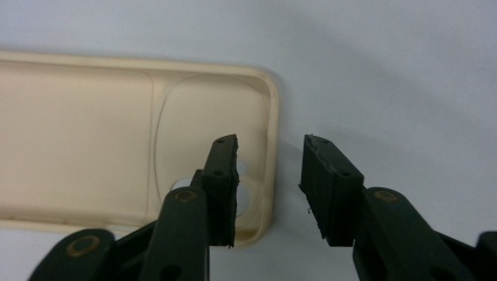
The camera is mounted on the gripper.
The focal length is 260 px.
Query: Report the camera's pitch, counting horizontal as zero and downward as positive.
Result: around 86 deg
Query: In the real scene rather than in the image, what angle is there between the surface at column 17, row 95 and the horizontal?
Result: around 1 deg
